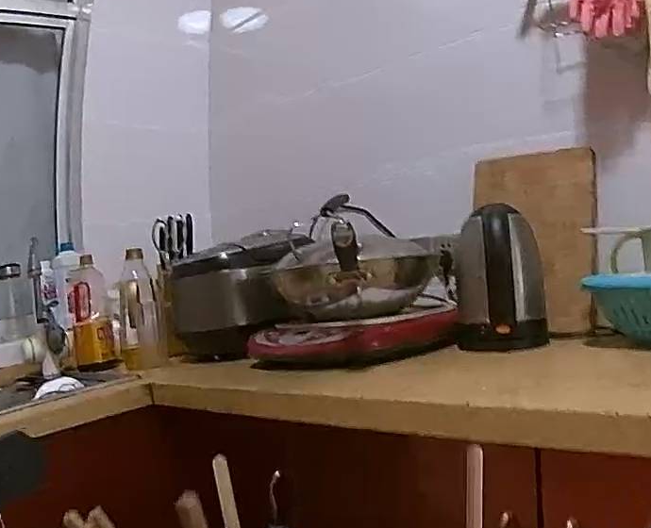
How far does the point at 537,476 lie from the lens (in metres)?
0.511

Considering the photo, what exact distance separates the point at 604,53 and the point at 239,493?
1022mm

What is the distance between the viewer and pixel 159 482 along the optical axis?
981mm

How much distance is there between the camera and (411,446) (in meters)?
0.612

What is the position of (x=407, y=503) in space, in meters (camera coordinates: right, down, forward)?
(0.088, 0.273, 0.620)

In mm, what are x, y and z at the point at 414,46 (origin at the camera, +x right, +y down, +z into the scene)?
(180, -514, 1283)

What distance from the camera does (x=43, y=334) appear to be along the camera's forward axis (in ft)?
4.229

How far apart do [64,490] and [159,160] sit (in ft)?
3.593

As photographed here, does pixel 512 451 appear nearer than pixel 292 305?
Yes

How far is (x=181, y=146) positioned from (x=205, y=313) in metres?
0.815

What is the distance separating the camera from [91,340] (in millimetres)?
1299

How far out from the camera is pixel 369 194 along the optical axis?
1373 mm

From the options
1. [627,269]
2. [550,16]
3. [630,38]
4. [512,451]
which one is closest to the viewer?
[512,451]

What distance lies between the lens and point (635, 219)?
945mm

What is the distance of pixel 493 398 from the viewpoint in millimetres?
561

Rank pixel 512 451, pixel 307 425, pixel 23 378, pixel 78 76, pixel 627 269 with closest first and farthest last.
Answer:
pixel 512 451 < pixel 307 425 < pixel 627 269 < pixel 23 378 < pixel 78 76

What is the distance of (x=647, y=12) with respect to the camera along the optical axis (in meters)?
0.836

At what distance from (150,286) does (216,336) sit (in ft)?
0.809

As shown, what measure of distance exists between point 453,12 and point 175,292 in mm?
852

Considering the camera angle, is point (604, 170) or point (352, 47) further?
point (352, 47)

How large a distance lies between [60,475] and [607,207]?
3.513 ft

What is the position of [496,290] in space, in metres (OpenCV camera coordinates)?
(0.255, 0.038, 0.839)

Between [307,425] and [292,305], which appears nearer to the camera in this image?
[307,425]
